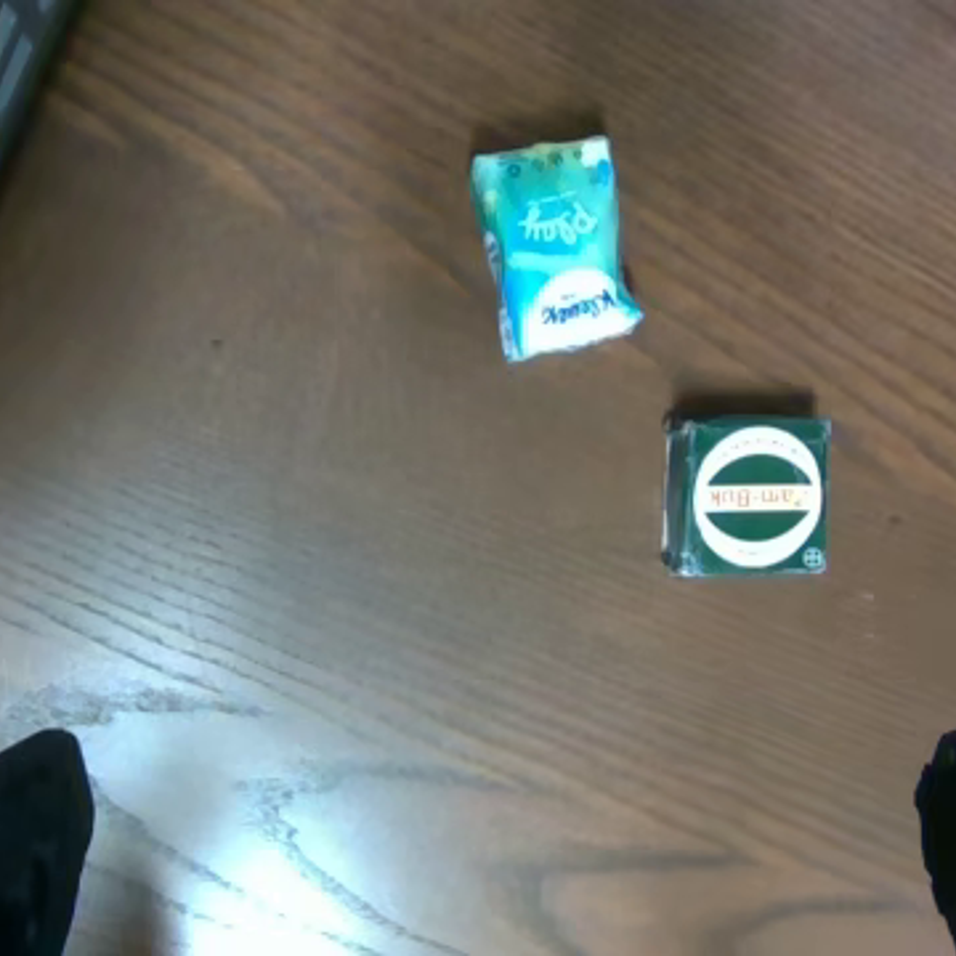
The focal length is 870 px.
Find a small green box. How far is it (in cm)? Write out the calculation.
Position in the image: (747, 463)
Edge pixels: (665, 496), (824, 496)
Apparent size = 824 - 665 = 159 px
Actual size ≈ 6.6 cm
Depth = focal length * actual size / apparent size = 870 * 6.6 / 159 = 36.1 cm
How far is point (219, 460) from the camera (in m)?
0.332
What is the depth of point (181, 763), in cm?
33.6
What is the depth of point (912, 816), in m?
0.395
